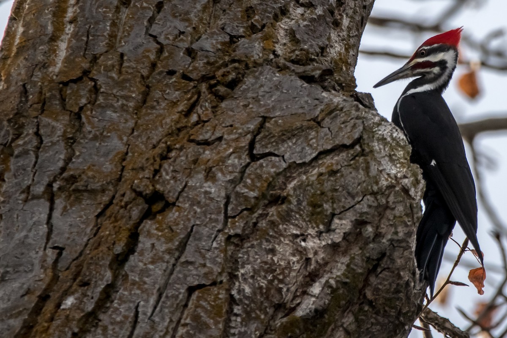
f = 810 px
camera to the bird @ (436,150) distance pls 49.8 inches.
